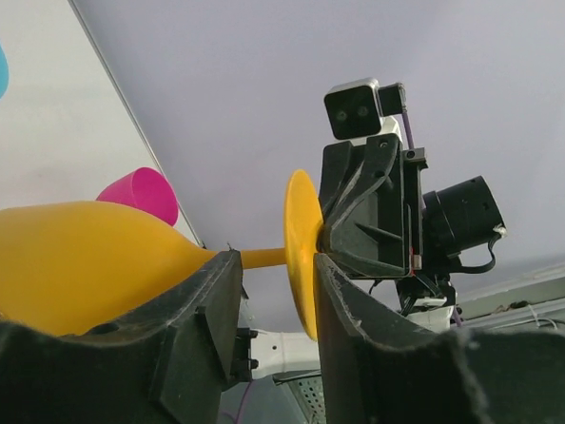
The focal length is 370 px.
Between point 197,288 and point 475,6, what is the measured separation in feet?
2.518

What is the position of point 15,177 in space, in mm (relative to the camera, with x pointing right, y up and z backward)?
(-347, 45, -483)

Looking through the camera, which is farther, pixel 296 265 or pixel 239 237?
pixel 239 237

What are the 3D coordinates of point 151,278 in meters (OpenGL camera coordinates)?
(-0.059, -0.030, -0.169)

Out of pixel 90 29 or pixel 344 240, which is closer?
pixel 344 240

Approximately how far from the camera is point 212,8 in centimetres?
72.1

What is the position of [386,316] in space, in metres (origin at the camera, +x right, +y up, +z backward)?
(0.023, -0.023, -0.082)

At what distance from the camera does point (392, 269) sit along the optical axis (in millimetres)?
234

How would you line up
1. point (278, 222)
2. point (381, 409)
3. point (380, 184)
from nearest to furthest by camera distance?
point (381, 409) < point (380, 184) < point (278, 222)

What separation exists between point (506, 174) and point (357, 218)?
0.672 metres

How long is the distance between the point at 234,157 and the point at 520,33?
0.590 m

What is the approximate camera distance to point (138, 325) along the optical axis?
0.075 meters

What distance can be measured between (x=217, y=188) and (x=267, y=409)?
1.697 feet

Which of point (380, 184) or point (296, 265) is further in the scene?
point (380, 184)

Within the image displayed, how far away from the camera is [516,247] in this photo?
0.808 m

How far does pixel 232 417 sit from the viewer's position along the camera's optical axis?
2.335 ft

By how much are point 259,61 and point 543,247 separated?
72.1 cm

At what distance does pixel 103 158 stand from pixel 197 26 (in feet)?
1.059

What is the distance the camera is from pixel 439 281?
0.347 meters

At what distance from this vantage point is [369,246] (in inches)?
9.26

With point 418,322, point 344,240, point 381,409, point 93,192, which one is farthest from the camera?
point 93,192

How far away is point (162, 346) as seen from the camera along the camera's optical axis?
0.183 feet

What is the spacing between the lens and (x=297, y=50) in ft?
2.372
